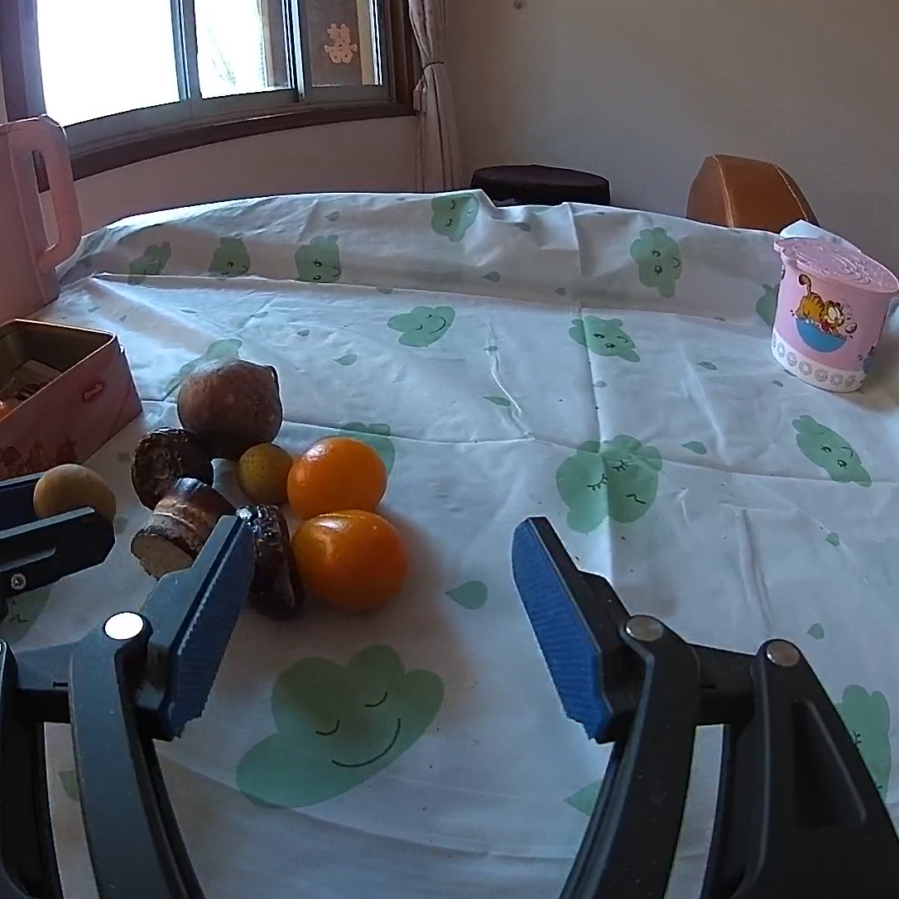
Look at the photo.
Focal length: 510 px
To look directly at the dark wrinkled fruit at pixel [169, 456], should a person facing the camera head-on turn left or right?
right

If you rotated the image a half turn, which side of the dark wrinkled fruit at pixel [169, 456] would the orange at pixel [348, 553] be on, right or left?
left

